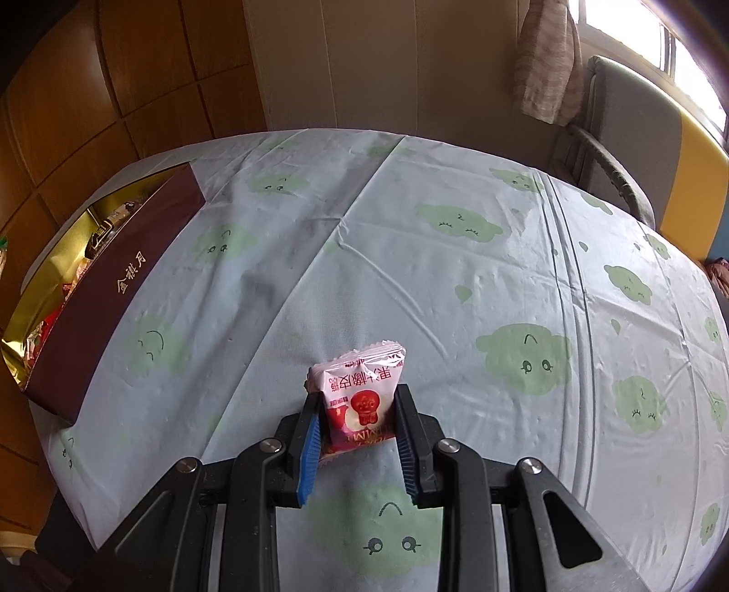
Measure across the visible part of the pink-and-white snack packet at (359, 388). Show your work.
Physical size: about 3.9 cm
Endpoints: (350, 351), (374, 443)
Size in pixels = sqrt((374 - 350)^2 + (443 - 351)^2) = 95 px
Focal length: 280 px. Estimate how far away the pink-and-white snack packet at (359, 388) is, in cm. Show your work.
Distance from the camera = focal length * physical size / size in pixels = 280 * 3.9 / 95 = 11.5 cm
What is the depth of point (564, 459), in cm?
10.2
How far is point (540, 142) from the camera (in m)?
0.795
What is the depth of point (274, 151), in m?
0.316
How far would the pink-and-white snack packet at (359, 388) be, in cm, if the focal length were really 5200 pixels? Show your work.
Distance from the camera = focal length * physical size / size in pixels = 5200 * 3.9 / 95 = 213.5 cm
